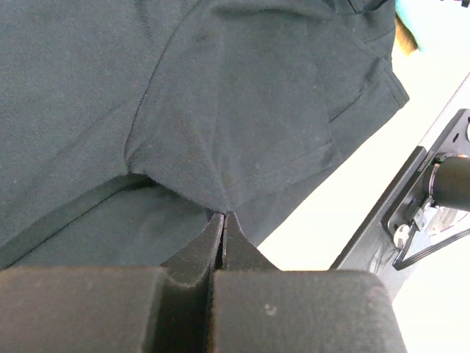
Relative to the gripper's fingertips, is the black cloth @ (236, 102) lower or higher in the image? Higher
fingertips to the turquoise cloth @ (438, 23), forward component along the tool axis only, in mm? 206 mm
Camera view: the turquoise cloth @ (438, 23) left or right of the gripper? Right
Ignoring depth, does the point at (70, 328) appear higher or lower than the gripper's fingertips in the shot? Lower
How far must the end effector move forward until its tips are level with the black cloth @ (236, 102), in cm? 9.7 cm
